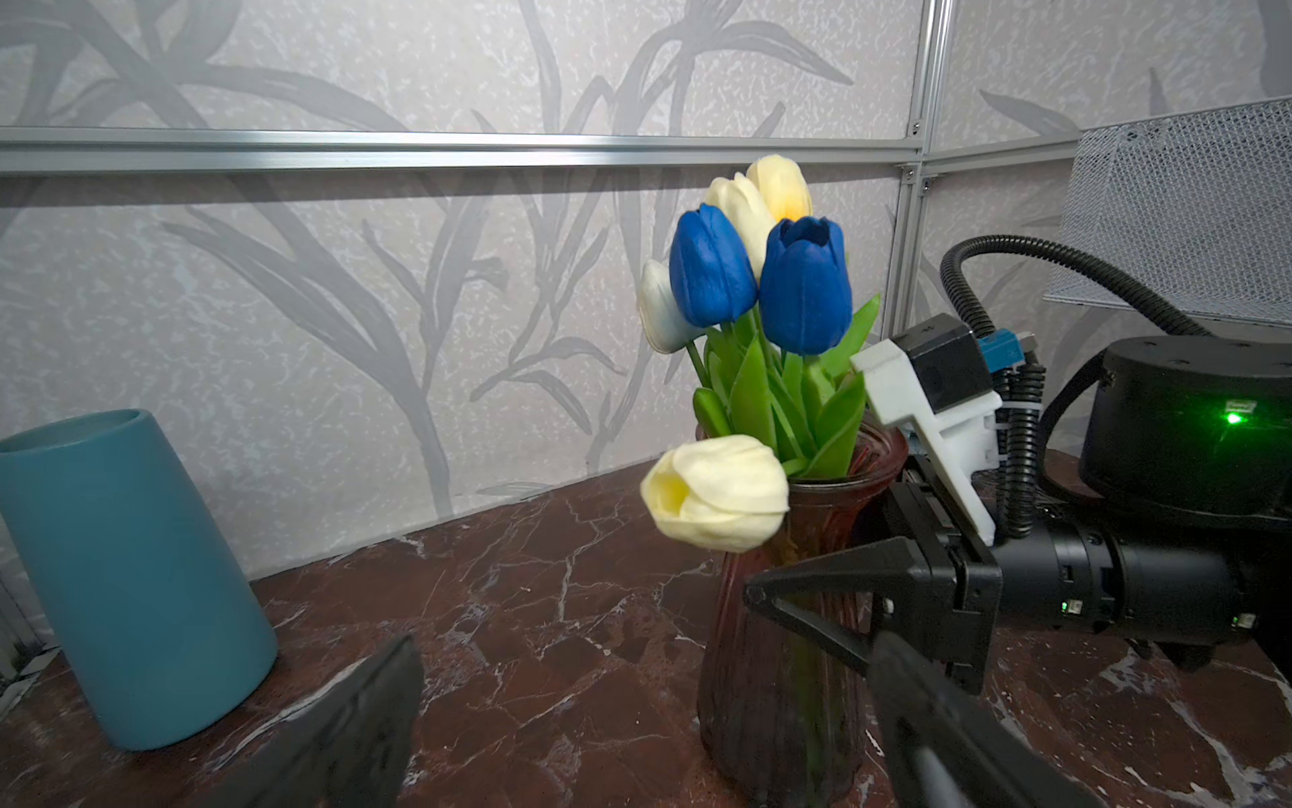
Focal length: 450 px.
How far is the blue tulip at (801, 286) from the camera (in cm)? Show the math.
Actual size ≈ 3.0 cm
Edges: (760, 291), (848, 281)
Apparent size = √((848 − 760)² + (291 − 281)²) = 89 px
Depth = focal length × actual size / apparent size = 450 × 3.0 / 89 = 15.2 cm
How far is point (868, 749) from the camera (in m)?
0.298
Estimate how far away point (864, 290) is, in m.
0.825
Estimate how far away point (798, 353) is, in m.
0.168
